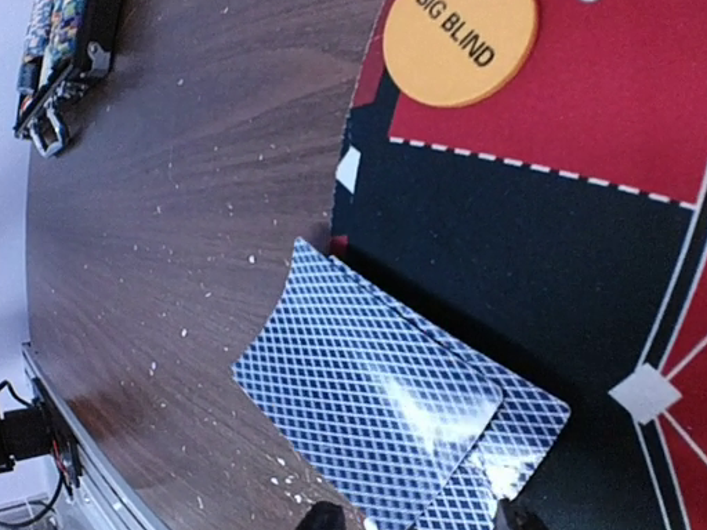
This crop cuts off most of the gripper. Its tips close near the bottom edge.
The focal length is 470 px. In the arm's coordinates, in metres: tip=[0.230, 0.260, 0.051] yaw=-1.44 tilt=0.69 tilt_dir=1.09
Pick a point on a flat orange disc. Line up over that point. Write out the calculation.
Flat orange disc: pixel (460, 29)
Spot straight below the gripper: (481, 471)
Offset right in the picture ≈ -0.004 m
Offset up in the picture ≈ 0.121 m
Picture right, in the arm's axes = (cos(yaw), sin(yaw)) = (cos(-1.44), sin(-1.44)) = (0.130, -0.991)
Picture up, in the arm's axes = (-sin(yaw), cos(yaw)) = (0.991, 0.130)
Move = offset right * picture right + offset up * picture up = -0.004 * (0.130, -0.991) + 0.121 * (0.991, 0.130) = (0.119, 0.020) m
Target = tip + move = (0.230, 0.260) + (0.119, 0.020) = (0.349, 0.280) m
Length of the move = sqrt(0.119^2 + 0.020^2) = 0.121 m
Lined up before the move (within 0.02 m)? 0.121 >= 0.02, so no
